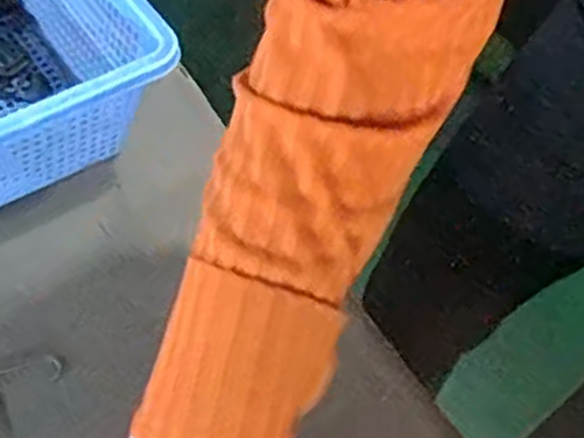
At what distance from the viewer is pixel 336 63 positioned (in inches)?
11.02

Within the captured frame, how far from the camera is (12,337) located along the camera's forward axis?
417 mm

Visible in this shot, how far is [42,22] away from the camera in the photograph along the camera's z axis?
53.7 centimetres

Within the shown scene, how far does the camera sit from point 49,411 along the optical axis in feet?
1.303

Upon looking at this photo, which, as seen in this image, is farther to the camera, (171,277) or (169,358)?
(171,277)

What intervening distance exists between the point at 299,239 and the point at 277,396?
6.0cm

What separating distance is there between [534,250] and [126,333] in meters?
0.342

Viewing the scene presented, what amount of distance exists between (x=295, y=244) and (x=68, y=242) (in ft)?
0.744

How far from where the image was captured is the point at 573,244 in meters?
0.610

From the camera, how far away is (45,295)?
0.437m

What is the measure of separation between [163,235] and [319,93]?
21.8 centimetres

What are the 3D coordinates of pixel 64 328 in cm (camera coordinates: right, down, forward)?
(-13.3, 6.4, 42.8)

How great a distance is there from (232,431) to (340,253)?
78 millimetres

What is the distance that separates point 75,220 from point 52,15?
0.161 meters

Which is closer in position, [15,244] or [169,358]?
[169,358]

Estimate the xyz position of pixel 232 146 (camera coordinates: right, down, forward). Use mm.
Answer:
(-24, -28, 297)

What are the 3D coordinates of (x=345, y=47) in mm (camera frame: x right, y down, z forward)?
(18, -62, 280)

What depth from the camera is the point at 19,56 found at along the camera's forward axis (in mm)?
529

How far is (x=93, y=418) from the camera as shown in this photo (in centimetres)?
39.9

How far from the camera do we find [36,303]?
1.417 ft
